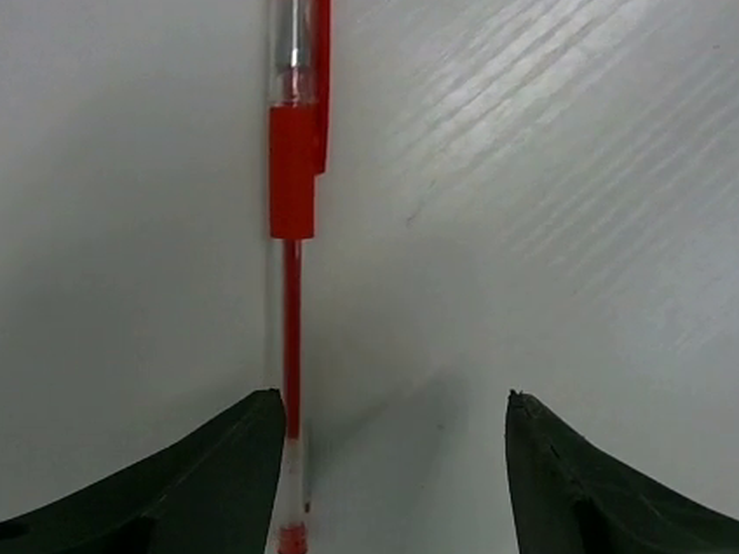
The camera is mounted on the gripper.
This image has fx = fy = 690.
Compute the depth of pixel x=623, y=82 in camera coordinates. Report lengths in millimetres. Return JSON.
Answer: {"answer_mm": 165}
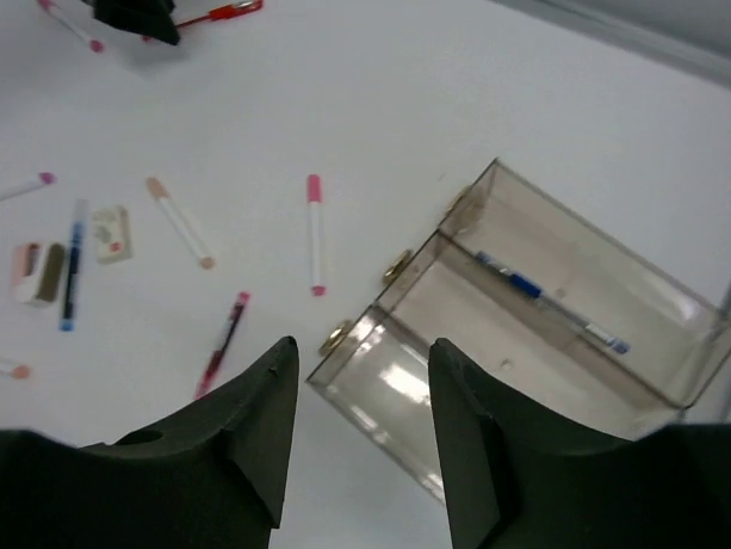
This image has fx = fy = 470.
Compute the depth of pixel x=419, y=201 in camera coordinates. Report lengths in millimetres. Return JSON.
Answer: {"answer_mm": 457}
